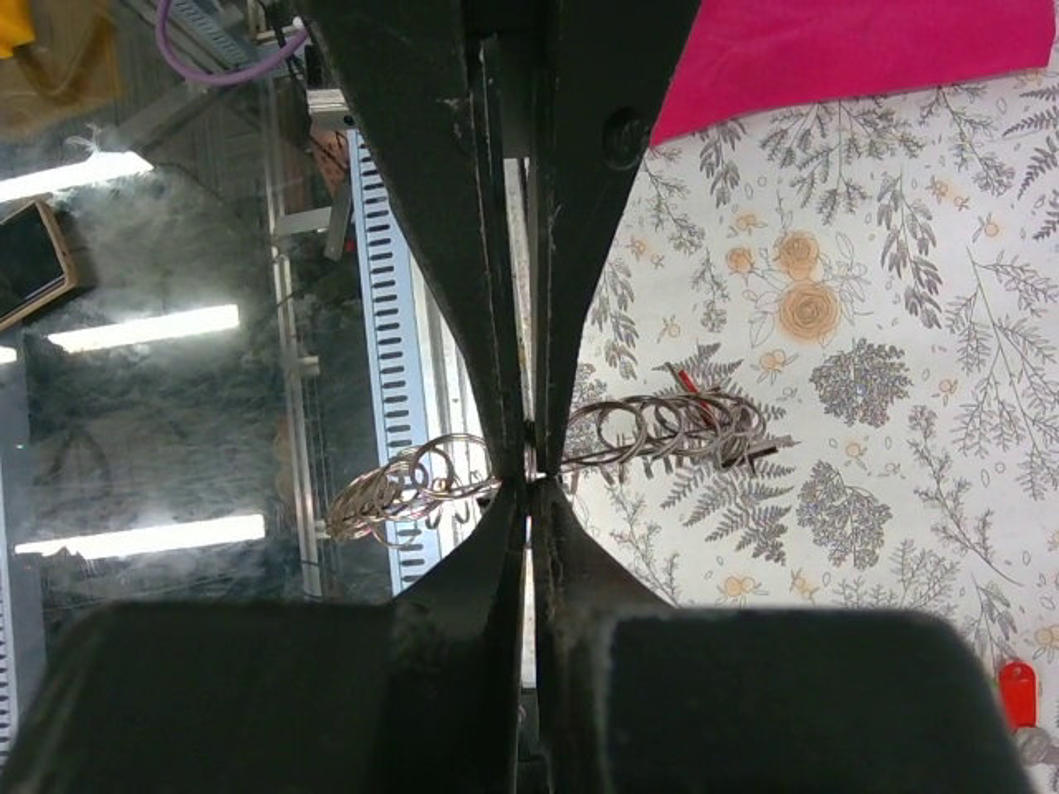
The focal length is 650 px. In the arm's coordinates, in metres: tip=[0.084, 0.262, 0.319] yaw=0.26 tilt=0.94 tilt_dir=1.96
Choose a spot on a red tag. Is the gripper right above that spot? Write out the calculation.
Red tag: at (1016, 677)
Where the gripper would land: (612, 455)
Error right in the picture: about 0.254 m
Error up in the picture: about -0.139 m
Picture right, in the arm's axes = (cos(yaw), sin(yaw)) = (cos(0.26), sin(0.26)) = (0.966, 0.257)
Picture up, in the arm's axes = (-sin(yaw), cos(yaw)) = (-0.257, 0.966)
Move = error right * picture right + error up * picture up = 0.254 * (0.966, 0.257) + (-0.139) * (-0.257, 0.966) = (0.281, -0.069) m
Target = tip + move = (0.084, 0.262) + (0.281, -0.069) = (0.365, 0.193) m
Distance to move = sqrt(0.281^2 + (-0.069)^2) = 0.289 m
Lined up (within 0.02 m)? 0.289 >= 0.02, so no
